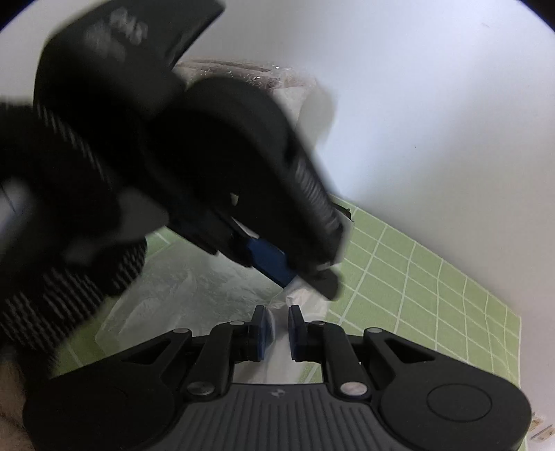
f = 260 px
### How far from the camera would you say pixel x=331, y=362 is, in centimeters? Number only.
6.8

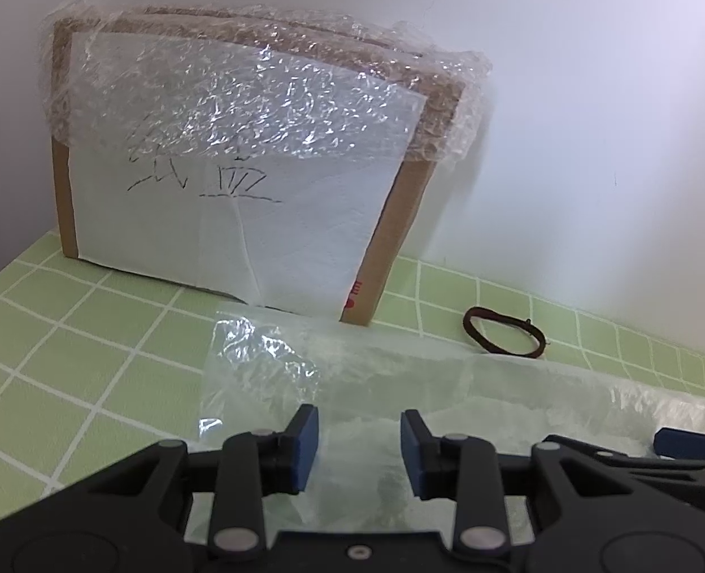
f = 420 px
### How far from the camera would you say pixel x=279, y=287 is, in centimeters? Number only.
22.7

